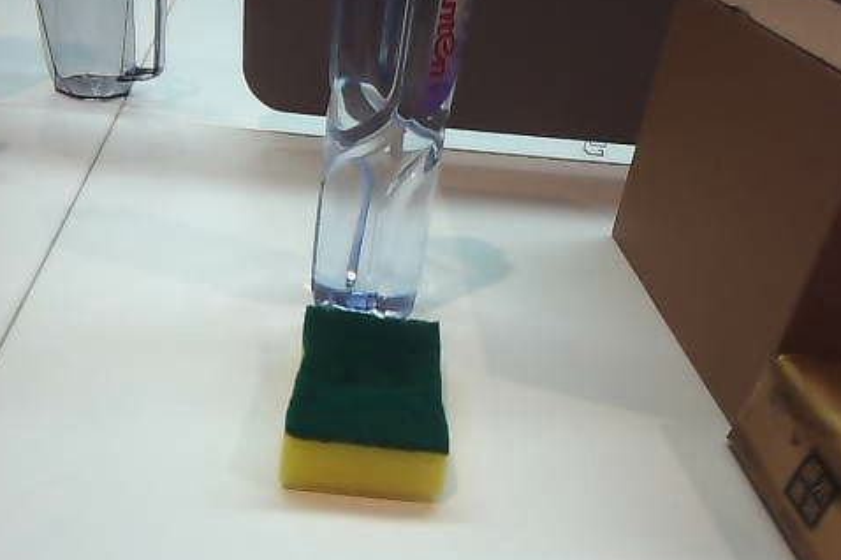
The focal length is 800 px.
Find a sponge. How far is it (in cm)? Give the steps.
Pixel: (366, 421)
Edge pixels: (292, 396), (444, 413)
Apparent size = sqrt((444 - 292)^2 + (413 - 396)^2) = 153 px
Physical size ≈ 6.7 cm
Distance = focal length * physical size / apparent size = 800 * 6.7 / 153 = 35.0 cm
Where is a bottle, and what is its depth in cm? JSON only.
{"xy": [402, 11], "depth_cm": 35.7}
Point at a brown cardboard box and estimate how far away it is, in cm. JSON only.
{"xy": [778, 222], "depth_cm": 38.5}
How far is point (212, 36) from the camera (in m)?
0.909
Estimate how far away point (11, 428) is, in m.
0.350
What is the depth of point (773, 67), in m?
0.394
